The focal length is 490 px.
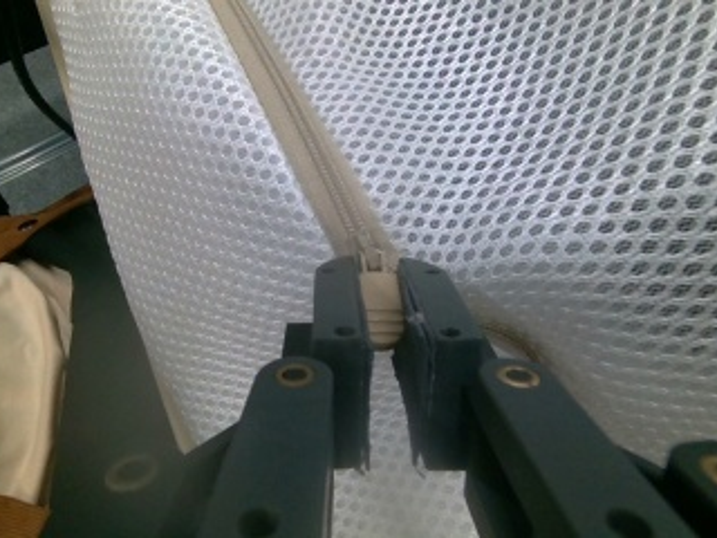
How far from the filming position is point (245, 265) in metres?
0.125

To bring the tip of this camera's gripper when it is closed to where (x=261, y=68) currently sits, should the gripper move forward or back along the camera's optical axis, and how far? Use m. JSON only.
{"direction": "forward", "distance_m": 0.023}

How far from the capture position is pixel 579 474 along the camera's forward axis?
5.2cm

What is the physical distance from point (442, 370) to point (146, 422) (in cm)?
24.2

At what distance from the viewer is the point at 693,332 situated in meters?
0.100

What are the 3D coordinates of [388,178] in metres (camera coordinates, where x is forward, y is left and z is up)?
(0.150, -0.009, 0.028)

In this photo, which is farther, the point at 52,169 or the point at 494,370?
the point at 52,169

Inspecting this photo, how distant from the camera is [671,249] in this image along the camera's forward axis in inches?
3.95

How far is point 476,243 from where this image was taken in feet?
0.431

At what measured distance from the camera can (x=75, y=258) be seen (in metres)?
0.341

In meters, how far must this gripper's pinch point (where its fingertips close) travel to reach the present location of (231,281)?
0.040

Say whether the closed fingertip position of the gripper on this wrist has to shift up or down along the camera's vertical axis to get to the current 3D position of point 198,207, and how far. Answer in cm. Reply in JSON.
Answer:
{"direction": "up", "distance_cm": 2.3}

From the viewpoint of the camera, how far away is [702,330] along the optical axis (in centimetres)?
9.9

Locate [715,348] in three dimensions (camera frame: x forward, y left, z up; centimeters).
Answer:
(9.9, -7.0, -1.6)

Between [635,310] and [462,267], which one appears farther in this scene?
[462,267]

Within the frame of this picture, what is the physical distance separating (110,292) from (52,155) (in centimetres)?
118.1

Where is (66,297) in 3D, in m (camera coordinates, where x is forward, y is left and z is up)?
(0.328, 0.204, -0.020)

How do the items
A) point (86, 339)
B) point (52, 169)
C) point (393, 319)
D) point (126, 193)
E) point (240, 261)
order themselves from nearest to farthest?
point (393, 319) < point (240, 261) < point (126, 193) < point (86, 339) < point (52, 169)

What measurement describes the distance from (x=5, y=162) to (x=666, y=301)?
1580 millimetres

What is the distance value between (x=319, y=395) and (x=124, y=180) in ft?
0.397

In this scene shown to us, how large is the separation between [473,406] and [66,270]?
35.0cm

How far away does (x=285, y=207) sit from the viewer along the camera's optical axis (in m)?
0.116

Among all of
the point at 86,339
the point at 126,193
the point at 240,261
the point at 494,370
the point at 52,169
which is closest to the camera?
the point at 494,370

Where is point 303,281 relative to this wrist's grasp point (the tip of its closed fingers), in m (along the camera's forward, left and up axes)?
(0.007, 0.016, 0.003)

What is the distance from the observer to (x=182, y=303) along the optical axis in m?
0.144

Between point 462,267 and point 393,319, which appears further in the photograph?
point 462,267

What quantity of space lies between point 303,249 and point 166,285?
0.055 m
